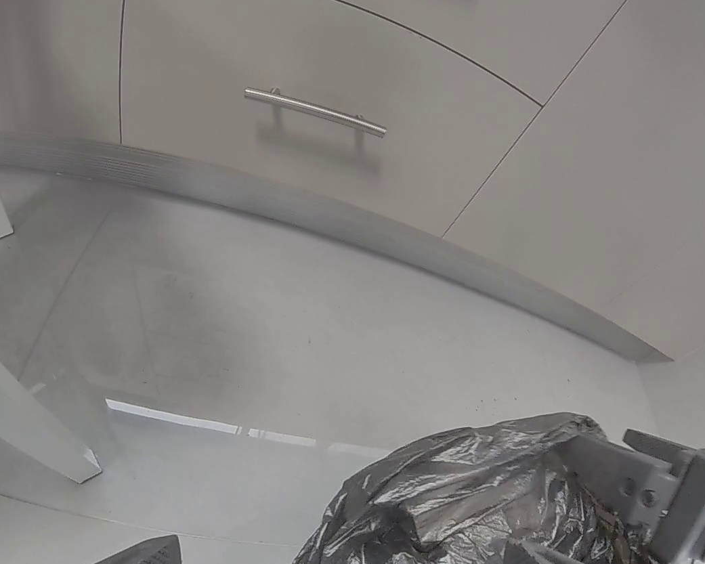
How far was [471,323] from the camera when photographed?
1.986 feet

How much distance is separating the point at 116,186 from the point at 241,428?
1.453 feet

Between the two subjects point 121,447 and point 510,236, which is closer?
point 121,447

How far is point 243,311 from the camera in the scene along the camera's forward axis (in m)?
0.437

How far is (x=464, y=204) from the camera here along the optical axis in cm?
47.4

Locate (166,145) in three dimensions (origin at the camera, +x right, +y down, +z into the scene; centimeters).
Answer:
(-22.8, -18.2, 40.9)

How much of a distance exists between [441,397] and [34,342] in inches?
20.75

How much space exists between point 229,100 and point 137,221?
0.229 m

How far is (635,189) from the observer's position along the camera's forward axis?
0.421 m

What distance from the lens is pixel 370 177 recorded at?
0.451 m

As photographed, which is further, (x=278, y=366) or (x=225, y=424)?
(x=278, y=366)

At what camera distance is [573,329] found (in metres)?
0.755

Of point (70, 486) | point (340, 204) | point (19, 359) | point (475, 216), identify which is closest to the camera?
point (70, 486)

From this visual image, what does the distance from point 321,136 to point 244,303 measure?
0.227 m

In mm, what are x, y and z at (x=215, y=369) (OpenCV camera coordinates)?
(-156, 95, 370)

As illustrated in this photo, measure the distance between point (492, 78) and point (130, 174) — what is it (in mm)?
506

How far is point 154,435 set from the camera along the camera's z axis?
0.968ft

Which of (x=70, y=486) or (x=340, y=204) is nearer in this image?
(x=70, y=486)

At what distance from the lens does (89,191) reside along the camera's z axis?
475 millimetres

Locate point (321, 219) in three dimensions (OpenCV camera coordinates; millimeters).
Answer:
(-49, -101, 568)

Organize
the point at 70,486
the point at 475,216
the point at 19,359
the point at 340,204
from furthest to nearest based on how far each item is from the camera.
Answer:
the point at 340,204 → the point at 475,216 → the point at 19,359 → the point at 70,486

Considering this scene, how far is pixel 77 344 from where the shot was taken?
32.3cm

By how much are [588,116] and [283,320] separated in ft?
1.489
